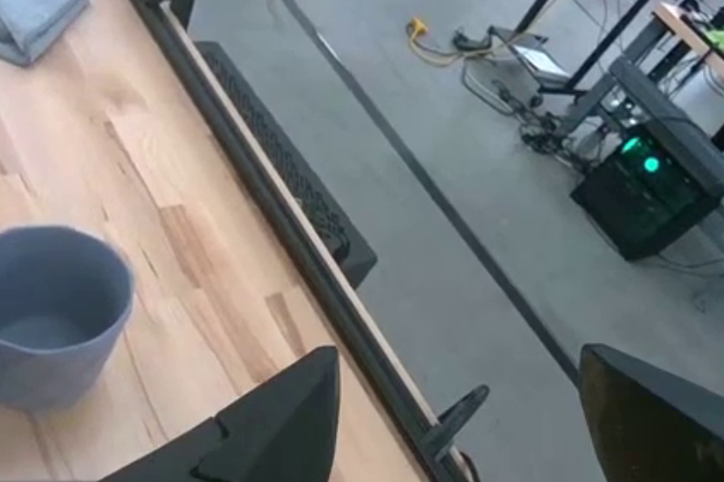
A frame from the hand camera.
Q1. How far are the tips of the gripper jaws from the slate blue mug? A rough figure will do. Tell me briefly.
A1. Something like 35 cm.

